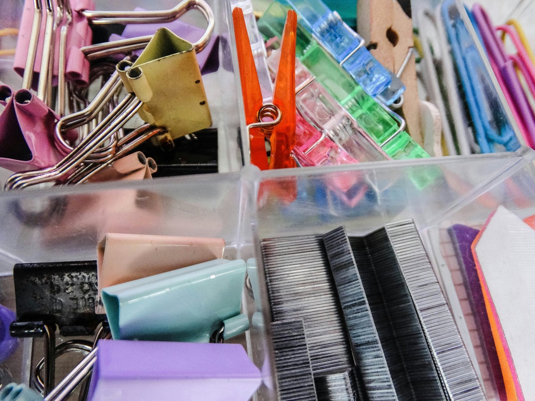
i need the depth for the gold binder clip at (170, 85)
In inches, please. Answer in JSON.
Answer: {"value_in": 3.6}
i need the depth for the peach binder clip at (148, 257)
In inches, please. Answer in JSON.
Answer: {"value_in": 3.3}
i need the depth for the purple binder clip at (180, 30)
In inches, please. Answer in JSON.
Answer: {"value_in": 4.3}
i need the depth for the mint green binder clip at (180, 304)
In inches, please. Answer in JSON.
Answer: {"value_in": 3.1}
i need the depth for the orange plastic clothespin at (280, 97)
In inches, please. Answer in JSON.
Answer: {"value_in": 3.9}
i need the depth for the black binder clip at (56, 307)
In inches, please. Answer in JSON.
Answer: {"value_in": 3.4}
